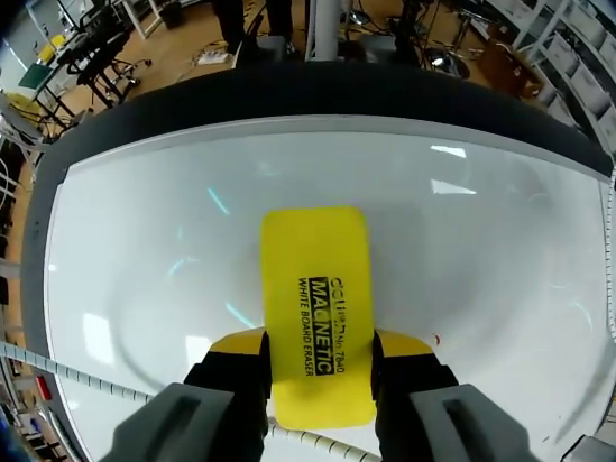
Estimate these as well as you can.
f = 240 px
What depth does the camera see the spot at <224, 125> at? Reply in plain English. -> The distance between the lens and the spot at <224, 125> is 155 mm.
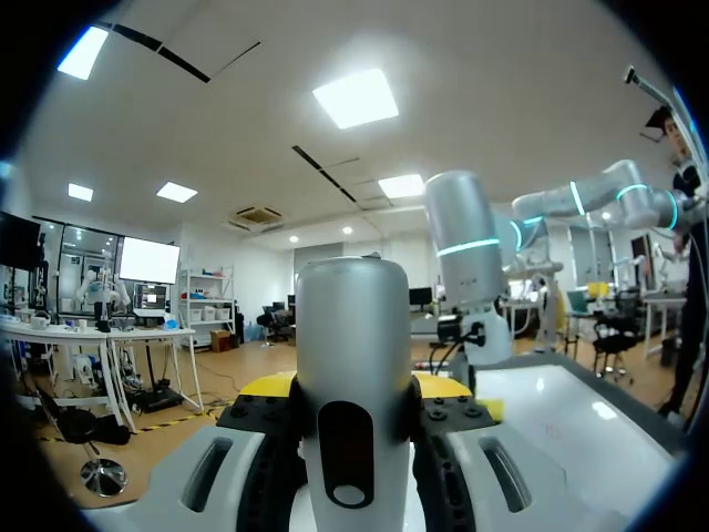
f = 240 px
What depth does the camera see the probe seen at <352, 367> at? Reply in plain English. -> The distance between the lens and the probe seen at <352, 367> is 77 mm.
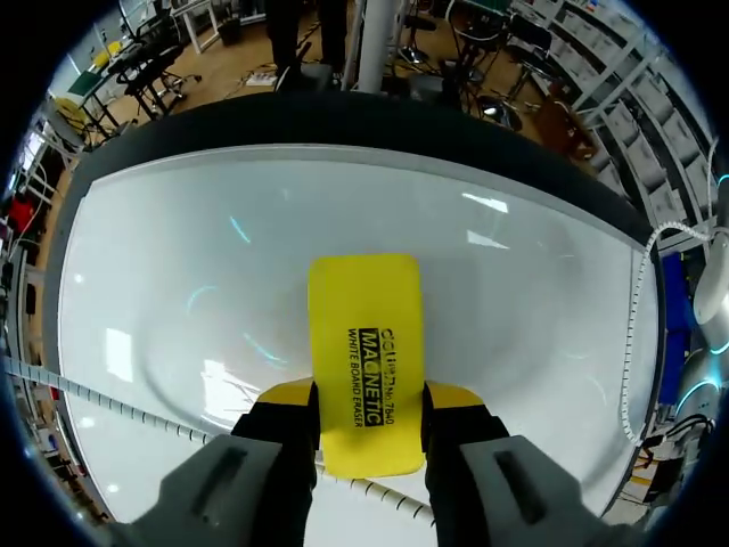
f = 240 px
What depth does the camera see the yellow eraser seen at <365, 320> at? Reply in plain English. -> The distance between the lens and the yellow eraser seen at <365, 320> is 92 mm.
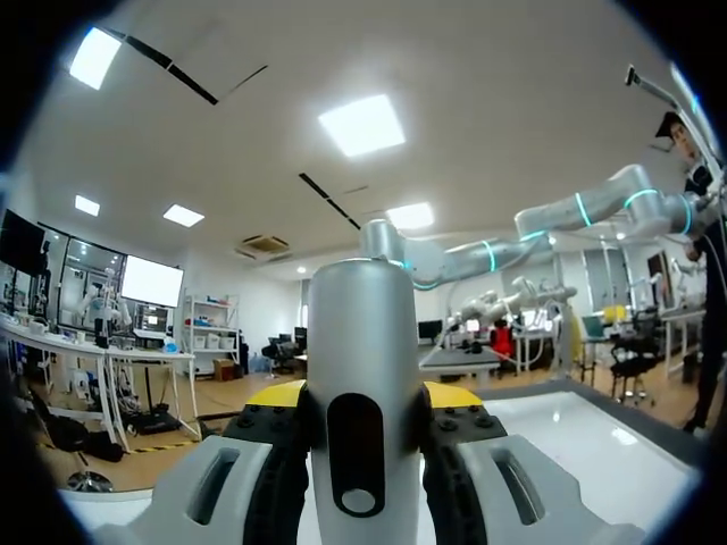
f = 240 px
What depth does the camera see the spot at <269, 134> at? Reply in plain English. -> The distance between the lens and the spot at <269, 134> is 1769 mm.
